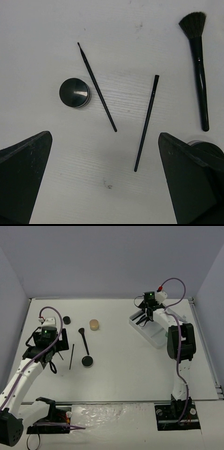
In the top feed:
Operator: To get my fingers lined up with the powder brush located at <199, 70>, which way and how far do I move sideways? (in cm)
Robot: About 14.4 cm to the right, I think.
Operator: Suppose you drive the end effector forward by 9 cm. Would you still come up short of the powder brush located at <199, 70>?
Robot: Yes.
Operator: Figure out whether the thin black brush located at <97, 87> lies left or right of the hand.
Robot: Left, judging by the image.
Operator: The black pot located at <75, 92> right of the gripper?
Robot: No.
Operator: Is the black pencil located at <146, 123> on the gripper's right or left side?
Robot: It's right for the black pencil located at <146, 123>.
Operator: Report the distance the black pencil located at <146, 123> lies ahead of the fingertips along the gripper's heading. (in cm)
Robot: About 9.6 cm, forward only.
